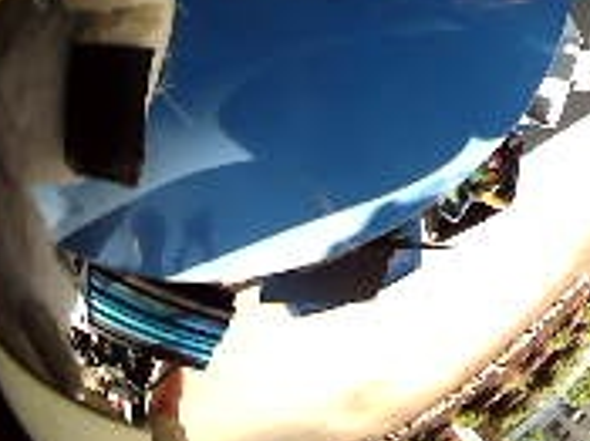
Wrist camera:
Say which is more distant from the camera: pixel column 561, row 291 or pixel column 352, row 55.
pixel column 561, row 291
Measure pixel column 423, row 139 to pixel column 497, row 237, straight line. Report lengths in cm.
approximately 226.4cm
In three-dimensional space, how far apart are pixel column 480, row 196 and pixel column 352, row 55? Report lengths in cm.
approximately 107.8cm
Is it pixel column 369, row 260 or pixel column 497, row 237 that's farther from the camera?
pixel column 497, row 237
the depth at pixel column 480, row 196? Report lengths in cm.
approximately 95.0cm
